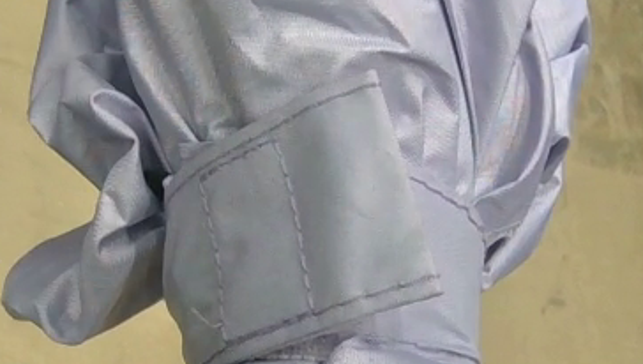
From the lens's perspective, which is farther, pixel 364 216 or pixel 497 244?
pixel 497 244

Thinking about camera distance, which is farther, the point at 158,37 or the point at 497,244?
the point at 497,244

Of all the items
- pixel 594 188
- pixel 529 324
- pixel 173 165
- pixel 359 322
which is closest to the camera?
pixel 359 322

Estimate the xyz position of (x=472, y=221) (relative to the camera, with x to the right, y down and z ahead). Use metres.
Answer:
(0.022, 0.006, 0.110)

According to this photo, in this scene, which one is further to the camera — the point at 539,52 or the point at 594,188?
the point at 594,188

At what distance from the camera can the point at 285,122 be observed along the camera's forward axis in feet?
0.324

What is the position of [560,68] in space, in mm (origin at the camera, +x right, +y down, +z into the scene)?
(38, -18, 123)

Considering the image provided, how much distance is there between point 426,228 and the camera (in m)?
0.099

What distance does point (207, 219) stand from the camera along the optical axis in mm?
103

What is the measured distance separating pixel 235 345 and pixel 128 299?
0.109 ft

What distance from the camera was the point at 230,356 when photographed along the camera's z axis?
95 mm

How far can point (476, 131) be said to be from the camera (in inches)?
4.32

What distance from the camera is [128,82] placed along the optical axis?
11.7 centimetres

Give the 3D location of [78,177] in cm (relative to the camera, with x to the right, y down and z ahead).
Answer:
(-12.7, -0.2, 40.6)

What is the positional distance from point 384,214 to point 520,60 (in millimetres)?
38

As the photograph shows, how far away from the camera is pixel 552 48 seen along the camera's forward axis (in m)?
0.121

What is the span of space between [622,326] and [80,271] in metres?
0.404

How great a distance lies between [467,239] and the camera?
0.108 metres

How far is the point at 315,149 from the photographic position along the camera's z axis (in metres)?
0.096

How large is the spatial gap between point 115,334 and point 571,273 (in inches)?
10.45

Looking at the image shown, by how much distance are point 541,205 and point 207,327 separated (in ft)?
0.215

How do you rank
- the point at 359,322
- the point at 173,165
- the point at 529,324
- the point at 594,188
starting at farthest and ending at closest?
the point at 594,188
the point at 529,324
the point at 173,165
the point at 359,322

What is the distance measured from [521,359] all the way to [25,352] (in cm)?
26.6
